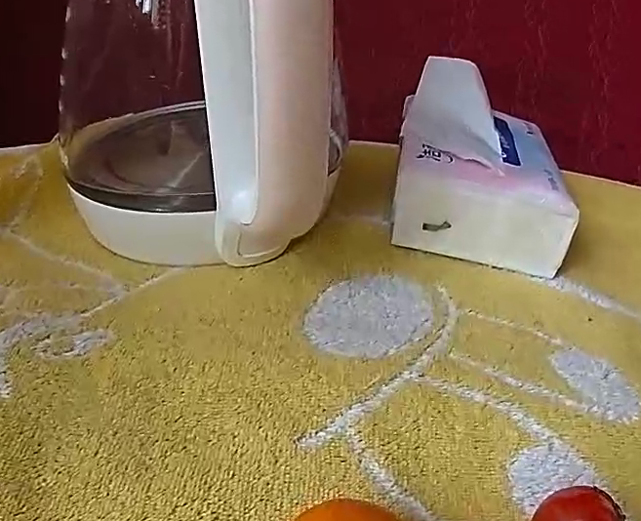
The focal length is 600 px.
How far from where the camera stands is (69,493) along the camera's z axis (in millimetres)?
164

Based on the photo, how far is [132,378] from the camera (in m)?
0.208

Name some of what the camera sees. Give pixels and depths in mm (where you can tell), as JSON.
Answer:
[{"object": "tissue pack", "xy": [476, 186], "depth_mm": 290}, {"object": "glass kettle", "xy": [198, 69]}]

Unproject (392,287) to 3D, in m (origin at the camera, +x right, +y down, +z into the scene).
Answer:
(0.033, 0.012, 0.279)

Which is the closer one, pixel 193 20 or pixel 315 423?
pixel 315 423

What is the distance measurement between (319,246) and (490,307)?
0.090 m

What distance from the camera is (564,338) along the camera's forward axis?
25.3 centimetres

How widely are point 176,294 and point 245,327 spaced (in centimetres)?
4.1

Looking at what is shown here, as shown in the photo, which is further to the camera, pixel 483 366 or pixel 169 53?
pixel 169 53

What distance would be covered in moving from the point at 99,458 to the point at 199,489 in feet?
0.117

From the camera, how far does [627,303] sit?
292 mm

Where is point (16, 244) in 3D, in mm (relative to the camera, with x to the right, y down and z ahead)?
(-162, -16, 297)

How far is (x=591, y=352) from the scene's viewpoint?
244 mm

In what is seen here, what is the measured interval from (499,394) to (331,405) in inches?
2.53

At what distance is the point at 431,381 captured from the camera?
21.7cm

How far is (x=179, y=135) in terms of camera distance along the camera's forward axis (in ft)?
0.863

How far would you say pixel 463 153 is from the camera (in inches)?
11.76

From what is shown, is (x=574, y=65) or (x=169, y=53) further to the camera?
(x=574, y=65)
